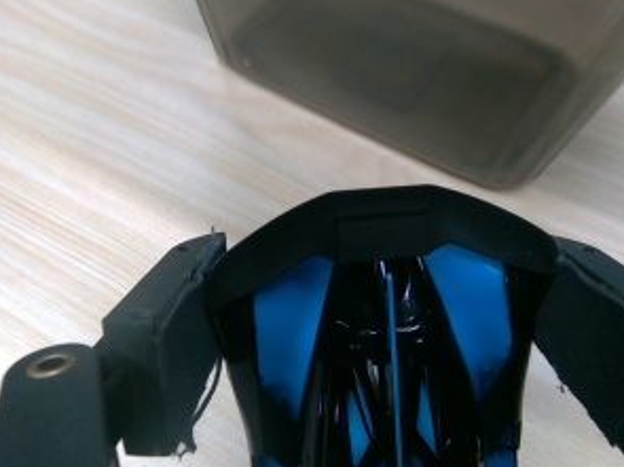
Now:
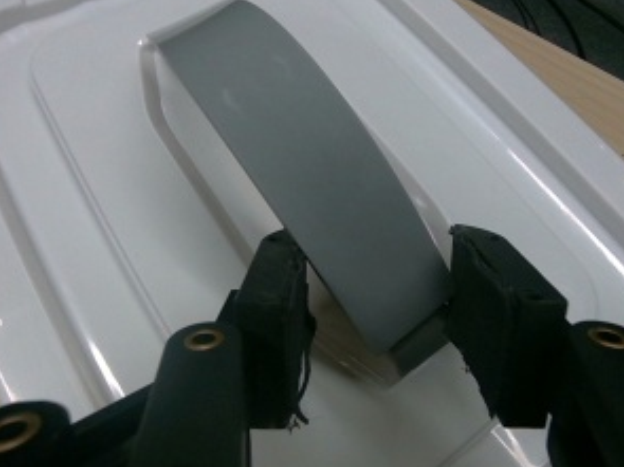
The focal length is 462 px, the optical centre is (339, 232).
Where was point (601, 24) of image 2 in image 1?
out of view
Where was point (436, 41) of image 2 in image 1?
out of view
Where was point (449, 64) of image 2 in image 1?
out of view
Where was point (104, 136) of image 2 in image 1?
out of view
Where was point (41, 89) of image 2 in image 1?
out of view
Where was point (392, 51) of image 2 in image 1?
out of view
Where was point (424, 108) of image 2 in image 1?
out of view
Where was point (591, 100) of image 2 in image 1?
out of view
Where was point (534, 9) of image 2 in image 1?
out of view
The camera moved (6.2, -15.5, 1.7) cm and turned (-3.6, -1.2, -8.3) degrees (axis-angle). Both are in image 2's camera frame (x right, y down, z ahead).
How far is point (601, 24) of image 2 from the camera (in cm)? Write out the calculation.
In image 1: out of view, so can't triangulate
Depth ≈ 125.9 cm
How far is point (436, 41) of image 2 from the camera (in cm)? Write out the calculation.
In image 1: out of view, so can't triangulate
Depth ≈ 33.7 cm
